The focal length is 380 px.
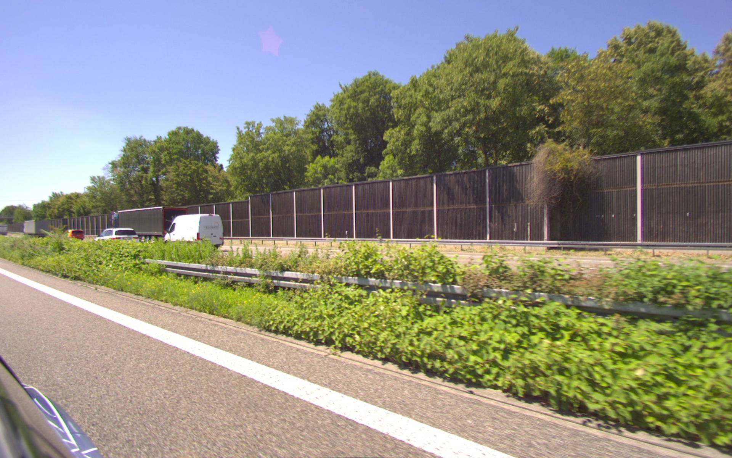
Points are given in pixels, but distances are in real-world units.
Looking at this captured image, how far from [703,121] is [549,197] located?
47.4 ft

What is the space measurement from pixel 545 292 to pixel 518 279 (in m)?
0.52

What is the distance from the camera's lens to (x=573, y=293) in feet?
13.7

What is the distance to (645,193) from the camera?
66.8ft

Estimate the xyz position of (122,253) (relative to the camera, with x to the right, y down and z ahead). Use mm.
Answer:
(-7683, 794, 12272)

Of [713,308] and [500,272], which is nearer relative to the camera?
[713,308]

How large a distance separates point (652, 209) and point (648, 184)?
134cm

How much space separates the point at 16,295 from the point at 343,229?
84.0 feet

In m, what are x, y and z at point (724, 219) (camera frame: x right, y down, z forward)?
(17.41, -0.40, 18.19)

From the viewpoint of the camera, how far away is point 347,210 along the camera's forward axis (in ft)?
111

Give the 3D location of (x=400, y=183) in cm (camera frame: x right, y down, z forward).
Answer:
(318, -344, 2998)

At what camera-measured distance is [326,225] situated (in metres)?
35.4

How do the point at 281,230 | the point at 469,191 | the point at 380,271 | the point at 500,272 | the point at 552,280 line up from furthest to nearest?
the point at 281,230
the point at 469,191
the point at 380,271
the point at 500,272
the point at 552,280

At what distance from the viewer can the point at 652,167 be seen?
2008cm

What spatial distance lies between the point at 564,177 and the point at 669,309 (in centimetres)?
2025

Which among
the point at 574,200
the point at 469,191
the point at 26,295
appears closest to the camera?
the point at 26,295

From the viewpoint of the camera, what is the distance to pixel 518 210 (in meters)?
23.8

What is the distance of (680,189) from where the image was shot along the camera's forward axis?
19322 mm

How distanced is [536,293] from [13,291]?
12419 millimetres

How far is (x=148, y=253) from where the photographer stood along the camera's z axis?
465 inches

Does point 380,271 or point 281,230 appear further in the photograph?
point 281,230

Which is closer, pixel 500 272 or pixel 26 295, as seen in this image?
pixel 500 272

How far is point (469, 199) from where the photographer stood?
26.3 meters
